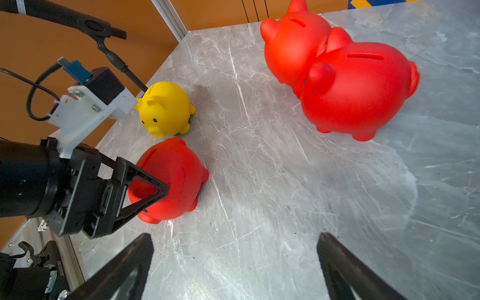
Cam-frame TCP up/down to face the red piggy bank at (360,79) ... up
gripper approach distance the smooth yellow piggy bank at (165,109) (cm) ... 26.2
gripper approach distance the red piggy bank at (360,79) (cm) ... 12.3
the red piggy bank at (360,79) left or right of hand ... right
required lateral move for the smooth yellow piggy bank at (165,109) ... left
